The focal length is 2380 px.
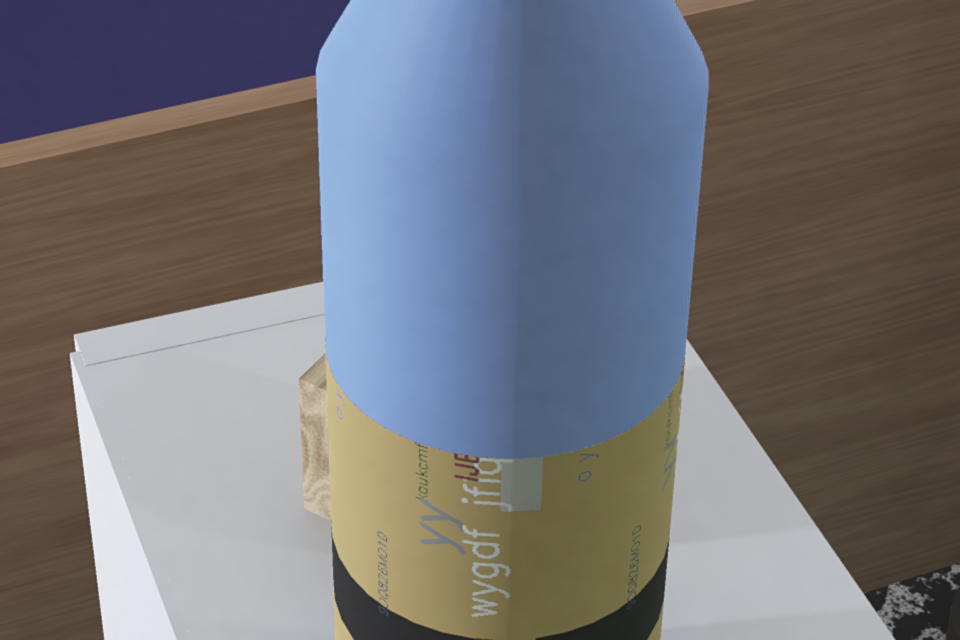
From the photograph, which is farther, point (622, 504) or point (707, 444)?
point (707, 444)

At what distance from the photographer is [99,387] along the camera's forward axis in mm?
804

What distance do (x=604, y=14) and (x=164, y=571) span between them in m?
0.30

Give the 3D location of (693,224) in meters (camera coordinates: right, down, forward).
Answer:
(0.049, -0.022, 0.544)

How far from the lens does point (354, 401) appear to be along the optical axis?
1.839 ft

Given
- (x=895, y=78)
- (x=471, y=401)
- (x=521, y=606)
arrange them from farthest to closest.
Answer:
(x=895, y=78) → (x=521, y=606) → (x=471, y=401)

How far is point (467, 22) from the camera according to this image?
494 millimetres

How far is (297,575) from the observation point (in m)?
0.73

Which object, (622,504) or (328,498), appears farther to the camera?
(328,498)

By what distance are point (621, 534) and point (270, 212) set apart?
70.6 centimetres

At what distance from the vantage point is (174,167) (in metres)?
1.22

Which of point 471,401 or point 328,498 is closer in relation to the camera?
point 471,401

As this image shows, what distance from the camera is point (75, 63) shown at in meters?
2.91

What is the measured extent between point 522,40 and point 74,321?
2.588 ft

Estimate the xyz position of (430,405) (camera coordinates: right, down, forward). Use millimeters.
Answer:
(-11, 19, 542)

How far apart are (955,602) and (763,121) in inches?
11.60

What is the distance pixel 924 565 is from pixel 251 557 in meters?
1.02

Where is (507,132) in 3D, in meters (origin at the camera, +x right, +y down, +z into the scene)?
(0.006, -0.039, 0.497)

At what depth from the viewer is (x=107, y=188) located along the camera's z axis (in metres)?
1.21

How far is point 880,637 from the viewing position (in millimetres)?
718

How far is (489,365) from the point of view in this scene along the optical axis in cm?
53.0

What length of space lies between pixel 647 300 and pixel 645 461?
5.1 cm

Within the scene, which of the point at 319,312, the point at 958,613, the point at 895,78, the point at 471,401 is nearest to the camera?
the point at 471,401
